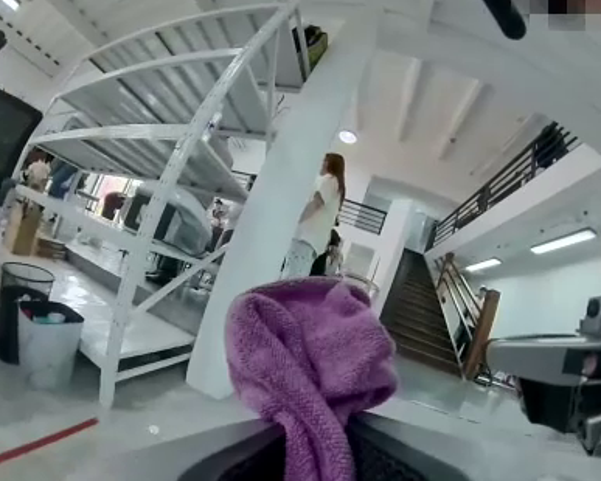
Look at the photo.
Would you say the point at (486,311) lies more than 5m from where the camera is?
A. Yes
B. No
B

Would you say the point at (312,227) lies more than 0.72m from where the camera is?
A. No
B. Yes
B

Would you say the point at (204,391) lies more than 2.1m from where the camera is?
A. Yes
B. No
B

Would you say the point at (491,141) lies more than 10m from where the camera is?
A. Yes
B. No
B

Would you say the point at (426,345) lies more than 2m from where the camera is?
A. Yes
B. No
A

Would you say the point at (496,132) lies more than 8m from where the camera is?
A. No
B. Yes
A

